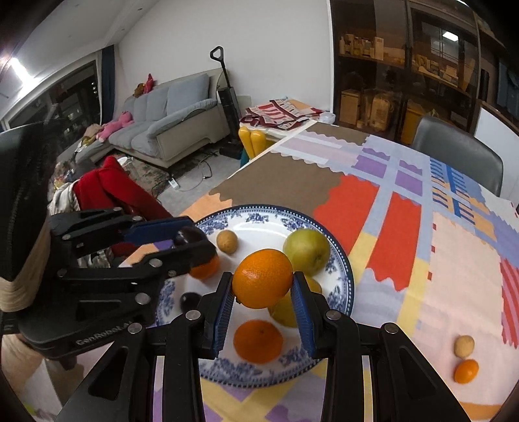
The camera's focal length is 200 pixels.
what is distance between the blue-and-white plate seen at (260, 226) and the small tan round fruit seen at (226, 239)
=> 5.1 centimetres
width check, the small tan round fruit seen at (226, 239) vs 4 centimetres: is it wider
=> no
